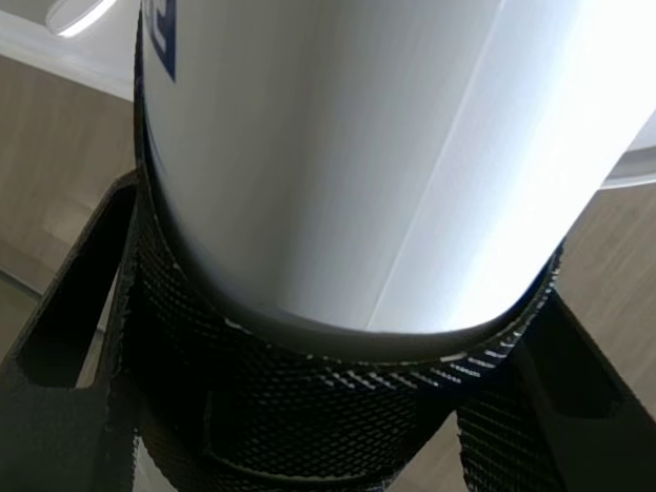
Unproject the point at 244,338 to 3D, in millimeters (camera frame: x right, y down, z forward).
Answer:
(-9, 10, 74)

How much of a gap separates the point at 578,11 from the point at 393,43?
1.3cm

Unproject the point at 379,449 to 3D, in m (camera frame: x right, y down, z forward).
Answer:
(0.006, 0.026, 0.090)

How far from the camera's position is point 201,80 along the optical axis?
59 mm

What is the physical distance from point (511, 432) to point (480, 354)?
12mm

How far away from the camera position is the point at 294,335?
0.07m

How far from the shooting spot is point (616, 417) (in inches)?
3.37

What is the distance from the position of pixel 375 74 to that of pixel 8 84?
658 millimetres

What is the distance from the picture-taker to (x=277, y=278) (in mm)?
68

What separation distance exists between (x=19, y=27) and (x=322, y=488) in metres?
0.27

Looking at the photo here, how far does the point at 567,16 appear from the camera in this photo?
51 millimetres

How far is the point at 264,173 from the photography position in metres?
0.06

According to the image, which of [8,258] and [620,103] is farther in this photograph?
[8,258]

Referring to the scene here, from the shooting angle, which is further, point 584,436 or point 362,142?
point 584,436

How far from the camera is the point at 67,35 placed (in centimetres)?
28.9

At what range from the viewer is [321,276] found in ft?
0.22

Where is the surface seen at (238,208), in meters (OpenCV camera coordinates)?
(-0.009, -0.004, 0.065)

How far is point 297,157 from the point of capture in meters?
0.06

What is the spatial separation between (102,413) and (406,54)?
5.1 cm

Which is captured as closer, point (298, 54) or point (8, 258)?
point (298, 54)

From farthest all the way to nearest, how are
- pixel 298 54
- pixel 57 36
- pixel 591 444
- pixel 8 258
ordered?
1. pixel 8 258
2. pixel 57 36
3. pixel 591 444
4. pixel 298 54

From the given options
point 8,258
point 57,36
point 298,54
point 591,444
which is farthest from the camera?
point 8,258

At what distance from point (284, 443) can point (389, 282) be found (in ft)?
0.10
